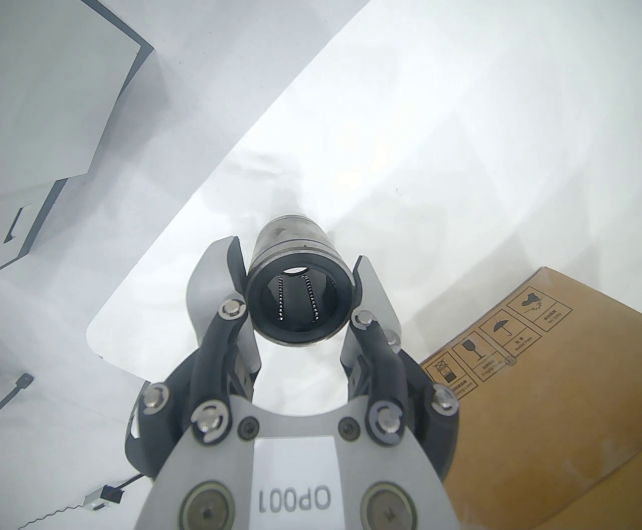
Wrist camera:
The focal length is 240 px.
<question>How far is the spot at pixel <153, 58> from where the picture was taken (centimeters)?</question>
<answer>56.2 centimetres.</answer>
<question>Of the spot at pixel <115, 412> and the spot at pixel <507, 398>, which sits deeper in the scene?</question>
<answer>The spot at pixel <115, 412>.</answer>
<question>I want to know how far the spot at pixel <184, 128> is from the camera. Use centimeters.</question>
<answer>64.0 centimetres.</answer>
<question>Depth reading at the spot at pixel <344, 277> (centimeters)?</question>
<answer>10.3 centimetres.</answer>
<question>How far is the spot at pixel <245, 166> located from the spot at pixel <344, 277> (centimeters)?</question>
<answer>11.1 centimetres.</answer>
